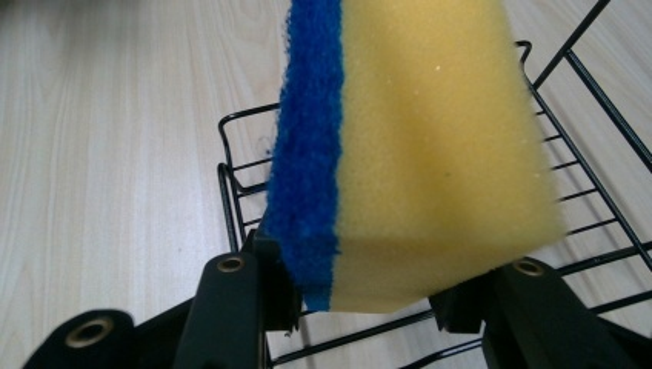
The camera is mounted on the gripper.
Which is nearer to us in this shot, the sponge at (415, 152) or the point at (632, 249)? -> The sponge at (415, 152)
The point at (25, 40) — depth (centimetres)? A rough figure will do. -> 31 cm
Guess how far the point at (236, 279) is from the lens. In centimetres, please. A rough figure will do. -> 7 cm
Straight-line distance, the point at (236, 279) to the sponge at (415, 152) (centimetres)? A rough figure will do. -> 4 cm
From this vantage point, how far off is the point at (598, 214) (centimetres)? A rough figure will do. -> 21 cm
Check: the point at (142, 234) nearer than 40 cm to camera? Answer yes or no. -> Yes
